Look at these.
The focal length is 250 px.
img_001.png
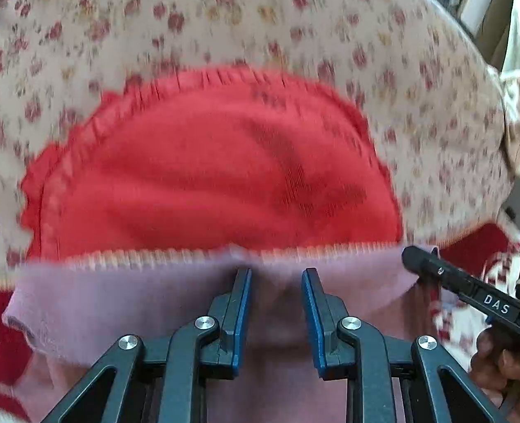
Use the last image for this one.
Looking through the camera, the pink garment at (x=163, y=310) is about 4 inches away.
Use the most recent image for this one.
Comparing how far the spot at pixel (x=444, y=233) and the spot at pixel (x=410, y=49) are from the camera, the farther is the spot at pixel (x=444, y=233).
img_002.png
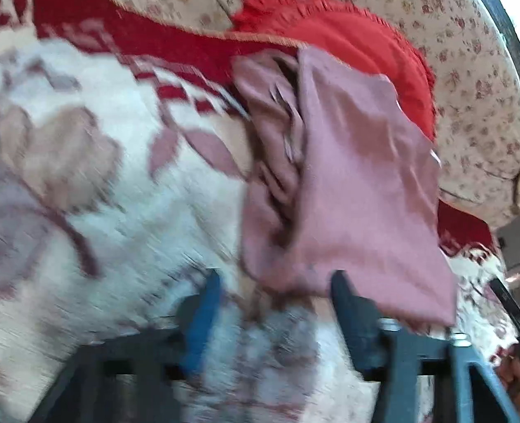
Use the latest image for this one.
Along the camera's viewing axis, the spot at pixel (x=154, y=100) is 7 inches out.
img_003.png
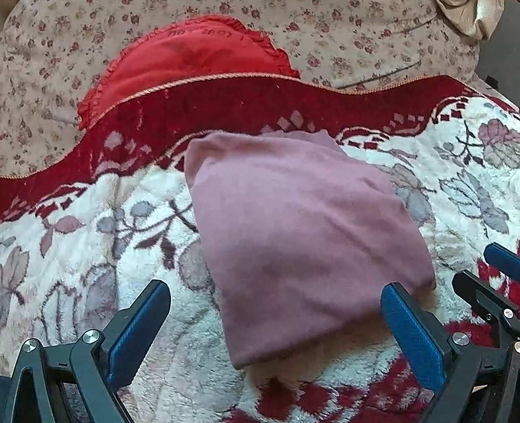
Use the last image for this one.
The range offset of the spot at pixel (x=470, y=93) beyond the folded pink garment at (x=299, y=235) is 9 inches.
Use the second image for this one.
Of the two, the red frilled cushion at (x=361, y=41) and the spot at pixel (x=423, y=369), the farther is the red frilled cushion at (x=361, y=41).
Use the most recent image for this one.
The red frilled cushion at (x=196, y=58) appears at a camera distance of 13 inches.
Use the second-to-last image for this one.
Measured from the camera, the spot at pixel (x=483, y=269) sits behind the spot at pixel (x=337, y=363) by 13 inches.
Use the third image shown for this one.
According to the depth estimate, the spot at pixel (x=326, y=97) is 17 inches from the camera.
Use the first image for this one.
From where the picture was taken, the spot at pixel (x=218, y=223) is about 6 inches away.
